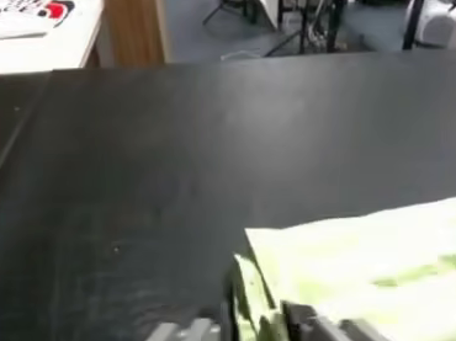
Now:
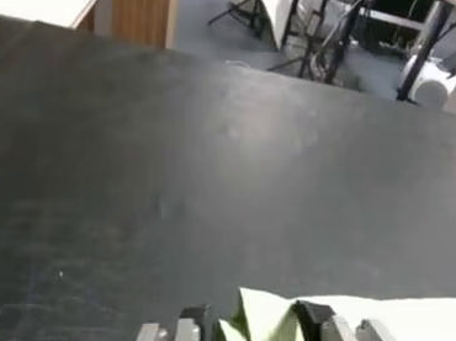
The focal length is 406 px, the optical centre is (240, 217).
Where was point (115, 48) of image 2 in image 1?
[120, 74]
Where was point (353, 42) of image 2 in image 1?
[349, 0]
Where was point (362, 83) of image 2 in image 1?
[366, 38]
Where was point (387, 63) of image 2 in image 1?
[389, 11]
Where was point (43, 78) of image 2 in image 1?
[71, 114]
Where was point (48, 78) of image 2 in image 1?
[74, 113]
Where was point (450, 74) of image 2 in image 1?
[453, 4]
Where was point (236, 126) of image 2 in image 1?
[232, 112]
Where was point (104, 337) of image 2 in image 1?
[159, 285]
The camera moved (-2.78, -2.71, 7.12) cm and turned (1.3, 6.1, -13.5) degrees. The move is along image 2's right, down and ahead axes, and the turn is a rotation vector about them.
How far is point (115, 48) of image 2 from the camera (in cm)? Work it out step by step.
Match in image 1: (120, 74)
Lens distortion: small
With the camera's turn undone = (120, 74) rotated by (-1.3, -6.1, 13.5) degrees = (110, 50)
Disparity in x = 110 - 115 = -5 px, too small to triangulate
Depth ≈ 48.5 cm
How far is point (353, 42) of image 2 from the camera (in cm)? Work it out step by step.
Match in image 1: (349, 0)
Lens distortion: small
With the camera's turn undone = (349, 0) rotated by (-1.3, -6.1, 13.5) degrees = (348, 43)
Disparity in x = 348 - 353 = -5 px, too small to triangulate
Depth ≈ 367.0 cm
